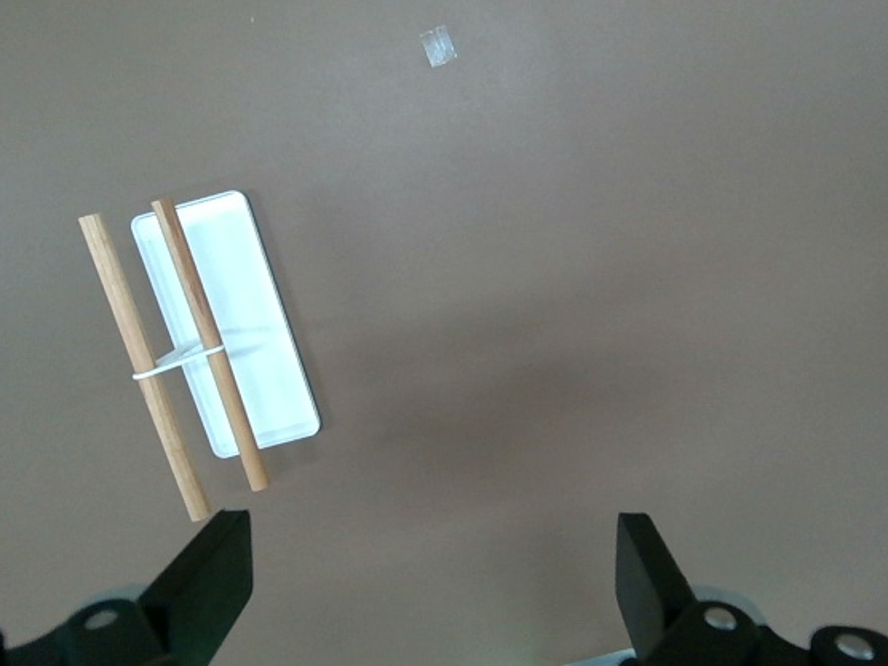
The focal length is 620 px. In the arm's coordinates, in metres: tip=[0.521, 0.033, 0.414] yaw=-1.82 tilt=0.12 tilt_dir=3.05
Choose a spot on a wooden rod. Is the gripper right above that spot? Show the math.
Wooden rod: at (96, 235)
Going straight down, the gripper lands at: (457, 265)
Error right in the picture ≈ -0.252 m
Error up in the picture ≈ 0.048 m
Picture right, in the arm's axes = (cos(yaw), sin(yaw)) = (cos(-1.82), sin(-1.82)) = (-0.247, -0.969)
Picture up, in the arm's axes = (-sin(yaw), cos(yaw)) = (0.969, -0.247)
Move = error right × picture right + error up × picture up = -0.252 × (-0.247, -0.969) + 0.048 × (0.969, -0.247) = (0.109, 0.232) m
Target = tip + move = (0.521, 0.033) + (0.109, 0.232) = (0.630, 0.265) m
Length of the move = √(0.109² + 0.232²) = 0.256 m
Lined up (within 0.02 m)? 0.256 ≥ 0.02, so no
